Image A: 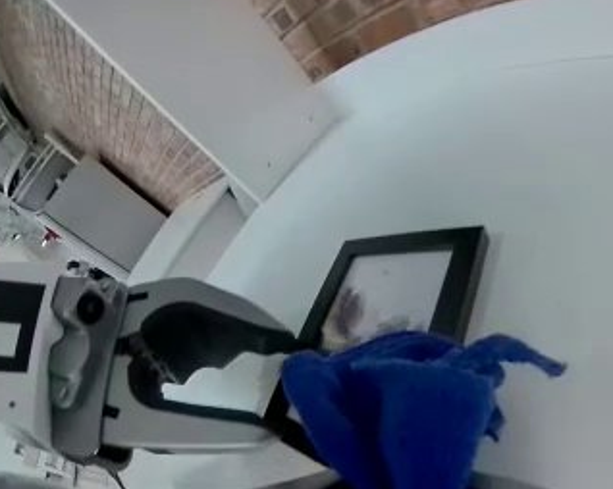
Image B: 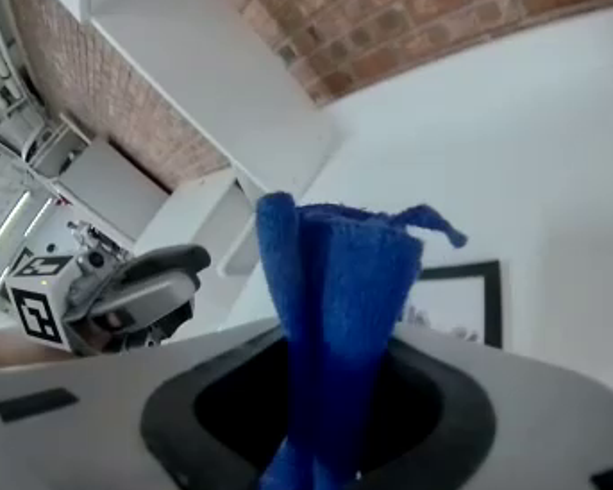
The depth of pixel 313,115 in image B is five hundred sixty millimetres.
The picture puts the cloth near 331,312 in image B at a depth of eighty-one millimetres.
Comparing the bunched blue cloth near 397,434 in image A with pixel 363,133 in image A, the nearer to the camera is the bunched blue cloth near 397,434 in image A.
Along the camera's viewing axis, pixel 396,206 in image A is two hundred forty-three millimetres out.
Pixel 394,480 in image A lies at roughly fifty-eight millimetres from the camera.
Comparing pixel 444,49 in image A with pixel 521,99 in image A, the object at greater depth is pixel 444,49 in image A.
